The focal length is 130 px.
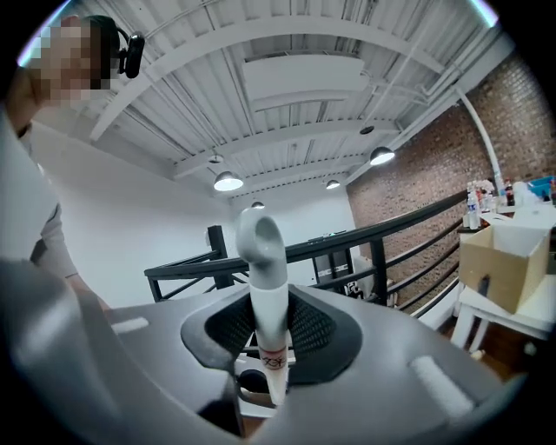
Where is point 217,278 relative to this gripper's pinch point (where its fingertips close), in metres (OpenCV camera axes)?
(-0.720, 0.682, 1.390)

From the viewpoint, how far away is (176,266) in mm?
640

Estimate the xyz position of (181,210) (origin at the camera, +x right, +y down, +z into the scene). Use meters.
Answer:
(-2.190, -0.216, 2.671)

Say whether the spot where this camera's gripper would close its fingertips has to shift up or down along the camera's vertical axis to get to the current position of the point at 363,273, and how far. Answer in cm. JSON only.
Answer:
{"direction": "down", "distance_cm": 22.1}

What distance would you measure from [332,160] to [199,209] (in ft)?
14.753

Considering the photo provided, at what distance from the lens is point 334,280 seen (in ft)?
1.950

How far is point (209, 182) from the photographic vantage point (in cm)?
392.5

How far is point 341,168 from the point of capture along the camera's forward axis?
4874mm

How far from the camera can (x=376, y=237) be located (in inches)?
22.41

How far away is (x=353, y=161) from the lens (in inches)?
159.13

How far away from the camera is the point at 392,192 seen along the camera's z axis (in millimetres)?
3152

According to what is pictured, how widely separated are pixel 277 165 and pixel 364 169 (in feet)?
10.320

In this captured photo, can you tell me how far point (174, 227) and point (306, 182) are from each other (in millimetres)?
5305

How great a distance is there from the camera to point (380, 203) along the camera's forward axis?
3.753 metres

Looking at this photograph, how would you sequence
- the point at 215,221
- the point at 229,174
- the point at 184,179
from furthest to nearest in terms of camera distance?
1. the point at 215,221
2. the point at 184,179
3. the point at 229,174

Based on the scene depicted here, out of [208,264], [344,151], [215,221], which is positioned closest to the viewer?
[208,264]

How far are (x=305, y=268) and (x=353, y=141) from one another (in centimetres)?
513.0

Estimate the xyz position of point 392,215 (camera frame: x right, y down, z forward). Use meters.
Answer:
(3.664, -0.129, 3.332)

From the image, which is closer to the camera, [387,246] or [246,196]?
[387,246]

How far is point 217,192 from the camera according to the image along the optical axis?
14.163 feet

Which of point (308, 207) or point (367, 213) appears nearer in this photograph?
point (367, 213)

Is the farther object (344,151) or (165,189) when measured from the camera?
(344,151)

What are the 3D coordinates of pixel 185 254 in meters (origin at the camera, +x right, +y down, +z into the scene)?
(-2.017, 0.766, 2.567)

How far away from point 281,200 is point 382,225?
5.358 meters

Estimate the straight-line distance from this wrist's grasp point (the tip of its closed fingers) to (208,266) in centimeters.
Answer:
63.5

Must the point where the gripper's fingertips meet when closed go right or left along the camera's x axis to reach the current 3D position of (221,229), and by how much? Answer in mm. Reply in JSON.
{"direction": "left", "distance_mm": 782}

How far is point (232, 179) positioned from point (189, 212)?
6.004 feet
